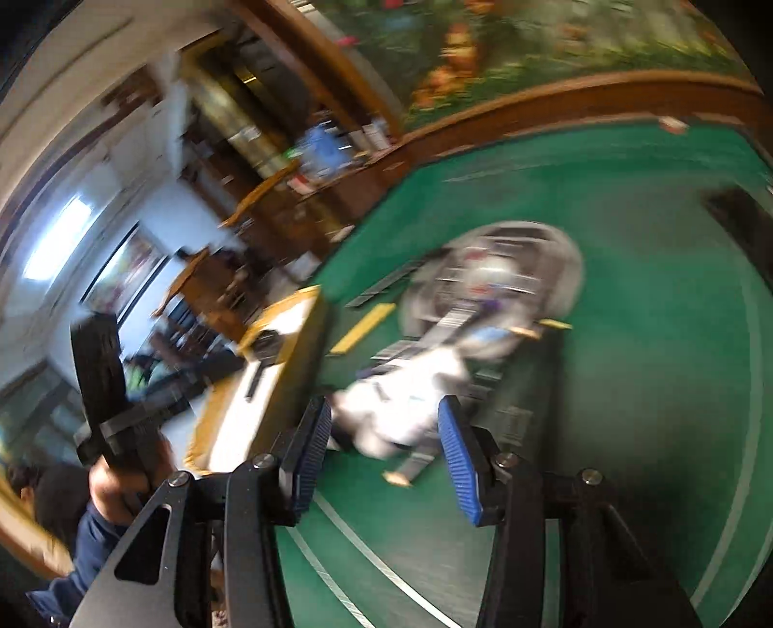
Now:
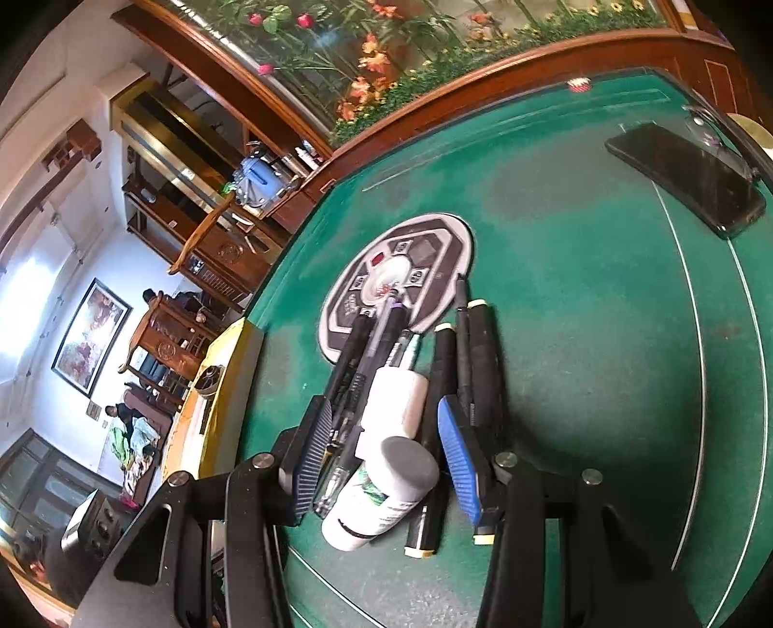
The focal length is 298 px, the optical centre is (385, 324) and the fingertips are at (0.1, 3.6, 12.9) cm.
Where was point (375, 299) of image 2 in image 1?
[472, 294]
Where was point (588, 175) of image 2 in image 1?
[678, 223]
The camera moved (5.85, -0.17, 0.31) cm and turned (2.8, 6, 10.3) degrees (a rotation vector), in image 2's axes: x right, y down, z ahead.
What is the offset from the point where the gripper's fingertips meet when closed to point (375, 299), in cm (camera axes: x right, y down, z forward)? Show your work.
Same point in image 1: (472, 294)
Lens distortion: small
Without the rotation = (472, 294) rotated by (-2.8, -6, -10.3) degrees = (434, 297)
Disparity in x = 434 - 375 = 59 px
Pixels from centre = 434 - 385 = 49 px
Depth = (focal length × move right - pixels from centre × move ahead) / disparity = (298 × 5.85 - 49 × 0.31) / 59 = (1743.3 - 15.19) / 59 = 1728.11 / 59 = 29.3 cm
Right of the camera = (x - centre x) × depth / focal length = (375 - 385) × 29.3 / 298 = -1.0 cm
Down from the camera = (y - centre y) × depth / focal length = (299 - 324) × 29.3 / 298 = -2.5 cm
From the fingertips = (right, down, depth) - fingertips = (-1.0, -2.5, 29.3) - (0.1, 3.6, 12.9) = (-1.1, -6.1, 16.4) cm
If I closed now, would that point be between the fingertips? no
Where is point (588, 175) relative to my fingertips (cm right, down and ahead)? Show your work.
Same point in image 1: (678, 223)
Lens distortion: too large to triangulate
Estimated depth ≈ 19.3 cm
Right of the camera ≈ 18.0 cm
Down from the camera ≈ -13.2 cm
From the fingertips = (right, down, depth) - fingertips = (18.0, -13.2, 19.3) - (0.1, 3.6, 12.9) = (17.9, -16.8, 6.4) cm
If I closed now, would that point be between the fingertips? no
